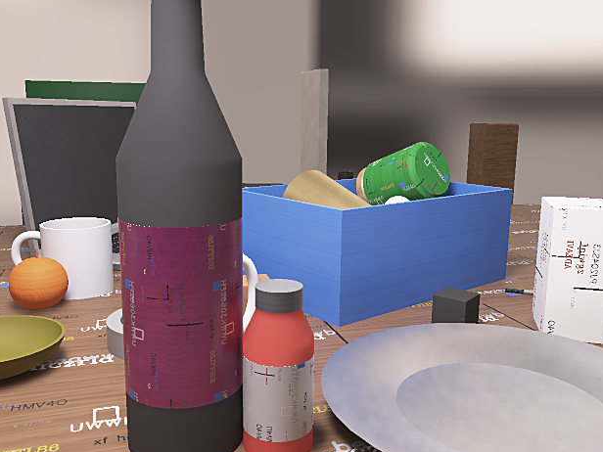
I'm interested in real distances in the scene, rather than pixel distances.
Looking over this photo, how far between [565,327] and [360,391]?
0.251 metres

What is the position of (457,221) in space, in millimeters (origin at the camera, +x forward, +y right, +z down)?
(708, 185, -5)

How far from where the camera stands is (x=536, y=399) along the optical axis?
45.2 centimetres

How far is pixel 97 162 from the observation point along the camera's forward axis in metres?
0.995

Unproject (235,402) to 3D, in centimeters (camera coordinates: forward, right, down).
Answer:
(37.9, -4.2, 11.2)

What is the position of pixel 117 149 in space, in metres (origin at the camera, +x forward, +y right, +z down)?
(1.062, -0.328, -0.137)

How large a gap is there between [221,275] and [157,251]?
4.0 cm

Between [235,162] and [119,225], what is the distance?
0.078 meters

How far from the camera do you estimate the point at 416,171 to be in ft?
2.511

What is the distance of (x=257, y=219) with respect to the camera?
0.700 m

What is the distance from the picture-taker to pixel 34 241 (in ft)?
2.719

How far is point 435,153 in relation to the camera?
31.35 inches

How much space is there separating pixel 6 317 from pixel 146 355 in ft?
0.862

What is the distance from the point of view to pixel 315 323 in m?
0.618

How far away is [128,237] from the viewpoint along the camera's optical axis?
34.6cm

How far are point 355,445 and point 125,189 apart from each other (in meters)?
0.220

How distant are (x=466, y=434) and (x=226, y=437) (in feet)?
0.522

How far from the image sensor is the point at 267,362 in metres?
0.359
